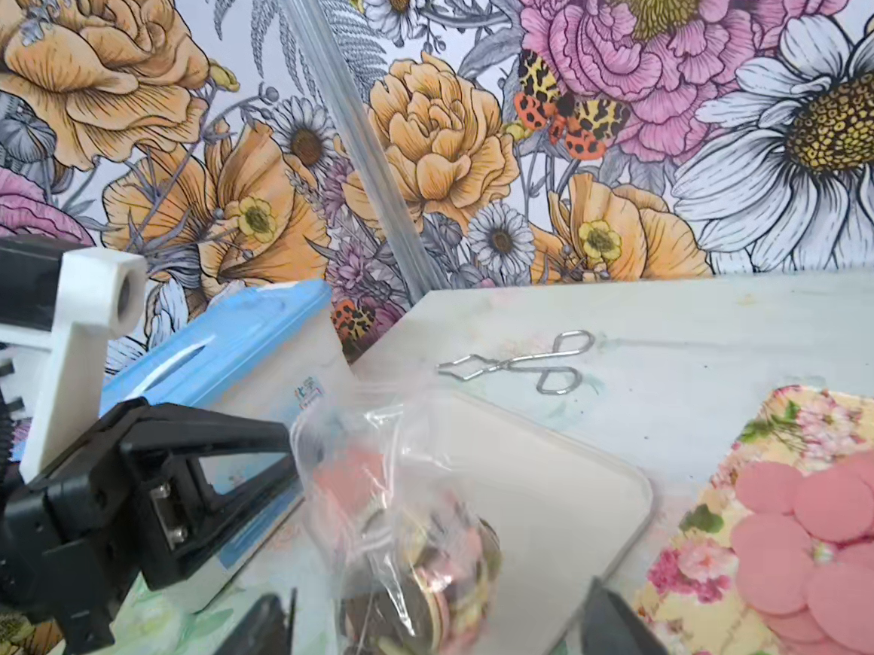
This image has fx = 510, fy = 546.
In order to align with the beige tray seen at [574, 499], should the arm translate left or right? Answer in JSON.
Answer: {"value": "right"}
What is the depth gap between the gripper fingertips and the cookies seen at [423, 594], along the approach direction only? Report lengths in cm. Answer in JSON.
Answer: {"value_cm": 8.1}
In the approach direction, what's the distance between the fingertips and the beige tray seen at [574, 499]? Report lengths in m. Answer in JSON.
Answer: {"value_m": 0.244}
